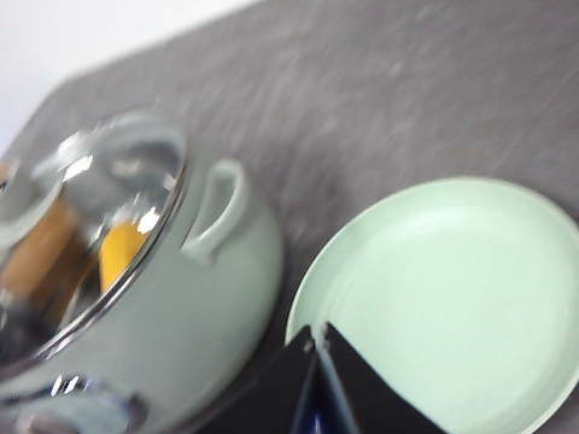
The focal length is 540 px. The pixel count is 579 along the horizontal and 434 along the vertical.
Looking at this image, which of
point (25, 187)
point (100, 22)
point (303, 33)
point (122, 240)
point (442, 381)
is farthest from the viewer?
point (100, 22)

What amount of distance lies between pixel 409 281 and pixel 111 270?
0.756 feet

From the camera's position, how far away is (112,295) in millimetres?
319

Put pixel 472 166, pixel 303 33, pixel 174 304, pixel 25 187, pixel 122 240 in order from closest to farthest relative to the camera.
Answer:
pixel 174 304
pixel 25 187
pixel 472 166
pixel 122 240
pixel 303 33

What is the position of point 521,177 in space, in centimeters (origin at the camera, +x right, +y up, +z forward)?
(16.4, 2.8, 37.8)

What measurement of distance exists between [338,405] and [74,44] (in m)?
1.109

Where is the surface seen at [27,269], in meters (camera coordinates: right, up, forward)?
(-0.225, -0.045, 0.481)

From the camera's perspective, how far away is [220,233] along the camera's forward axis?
333 millimetres

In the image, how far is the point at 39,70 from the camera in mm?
1151

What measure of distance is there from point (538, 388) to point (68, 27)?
101.3cm

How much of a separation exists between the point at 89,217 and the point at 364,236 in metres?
0.264

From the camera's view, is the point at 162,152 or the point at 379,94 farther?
the point at 379,94

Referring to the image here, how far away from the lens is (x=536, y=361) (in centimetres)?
29.4

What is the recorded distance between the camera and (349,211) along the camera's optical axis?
0.455m

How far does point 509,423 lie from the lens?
0.278 m

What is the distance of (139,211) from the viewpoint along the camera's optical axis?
515 millimetres

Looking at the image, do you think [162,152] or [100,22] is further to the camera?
[100,22]

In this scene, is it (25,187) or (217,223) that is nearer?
(217,223)

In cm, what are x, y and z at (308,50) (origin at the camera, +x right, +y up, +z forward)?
(2.3, 20.1, 66.0)

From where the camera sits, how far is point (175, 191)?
1.150ft

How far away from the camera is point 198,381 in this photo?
0.366 metres

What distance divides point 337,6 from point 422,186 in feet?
1.257

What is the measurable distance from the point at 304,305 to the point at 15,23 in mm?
945
